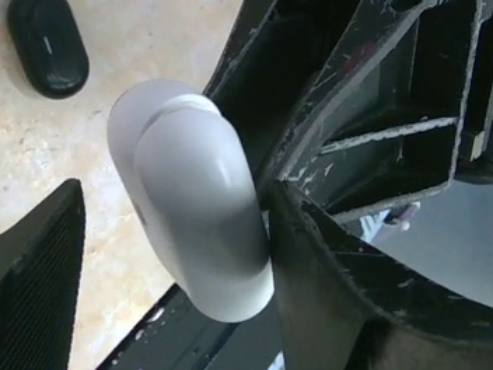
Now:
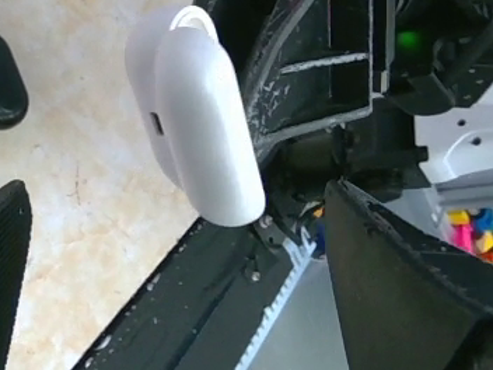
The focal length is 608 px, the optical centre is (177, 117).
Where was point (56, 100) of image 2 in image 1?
[121, 60]
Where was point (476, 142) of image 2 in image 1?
out of view
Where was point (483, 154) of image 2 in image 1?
out of view
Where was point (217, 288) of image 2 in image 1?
hidden
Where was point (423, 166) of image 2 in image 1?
out of view
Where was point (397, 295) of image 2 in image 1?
on the gripper
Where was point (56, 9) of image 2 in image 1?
out of view
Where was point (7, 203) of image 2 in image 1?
on the gripper
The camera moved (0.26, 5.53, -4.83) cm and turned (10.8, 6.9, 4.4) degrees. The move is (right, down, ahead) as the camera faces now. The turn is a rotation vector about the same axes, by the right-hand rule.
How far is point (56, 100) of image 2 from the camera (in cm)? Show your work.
Match in image 1: (121, 60)
Lens distortion: small
Corrected for the turn = (121, 60) rotated by (-10.8, -6.9, -4.4) degrees = (46, 182)
Shift in y = 182 - 100 = 82 px
Pixels from centre = 182 - 117 = 65 px
Depth = (focal length * move down - pixels from centre * move ahead) / shift = (608 * 5.53 - 65 * (-4.83)) / 82 = (3362.24 - (-313.95)) / 82 = 3676.19 / 82 = 44.8 cm
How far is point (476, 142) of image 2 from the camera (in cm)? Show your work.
Match in image 1: out of view, so can't triangulate
Depth ≈ 49.2 cm
